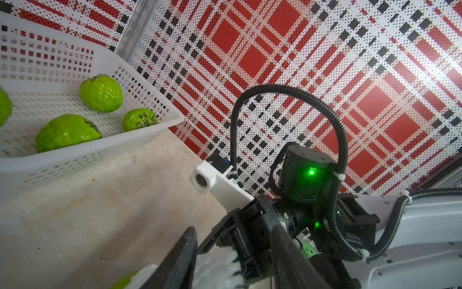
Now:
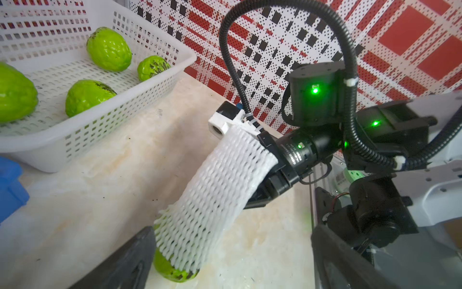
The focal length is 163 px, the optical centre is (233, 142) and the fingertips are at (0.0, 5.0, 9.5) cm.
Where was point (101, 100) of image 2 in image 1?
[85, 137]
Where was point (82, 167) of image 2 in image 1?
[25, 205]
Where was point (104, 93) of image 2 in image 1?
[90, 131]
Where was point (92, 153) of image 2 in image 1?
[44, 189]
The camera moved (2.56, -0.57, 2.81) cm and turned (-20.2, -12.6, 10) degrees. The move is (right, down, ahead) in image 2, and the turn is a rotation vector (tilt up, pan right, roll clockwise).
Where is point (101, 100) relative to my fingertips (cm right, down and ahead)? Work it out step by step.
In image 1: (85, 137)
Lens distortion: small
Without the rotation = (85, 137) rotated by (20.2, 12.6, -10) degrees = (132, 103)
Shift in x = 132 − 101 = 31 px
Pixels from centre = 132 − 233 = -101 px
Depth = (focal length × move right − pixels from centre × move ahead) / shift = (163 × 2.56 − (-101) × 2.81) / 31 = (417.28 − (-283.81)) / 31 = 701.09 / 31 = 22.6 cm
Right of the camera ≈ -18.4 cm
Down from the camera ≈ -5.5 cm
Offset = (right, down, depth) − fingertips = (-18.4, -5.5, 22.6) − (0.0, 5.0, 9.5) = (-18.4, -10.5, 13.1) cm
Would the fingertips close on that exact spot? no
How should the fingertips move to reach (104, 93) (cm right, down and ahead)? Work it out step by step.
In image 1: (90, 131)
Lens distortion: small
Without the rotation = (90, 131) rotated by (20.2, 12.6, -10) degrees = (134, 97)
Shift in x = 134 − 104 = 30 px
Pixels from centre = 134 − 233 = -99 px
Depth = (focal length × move right − pixels from centre × move ahead) / shift = (163 × 2.56 − (-99) × 2.81) / 30 = (417.28 − (-278.19)) / 30 = 695.47 / 30 = 23.2 cm
Right of the camera ≈ -18.4 cm
Down from the camera ≈ -6.6 cm
Offset = (right, down, depth) − fingertips = (-18.4, -6.6, 23.2) − (0.0, 5.0, 9.5) = (-18.4, -11.6, 13.7) cm
Would the fingertips close on that exact spot? no
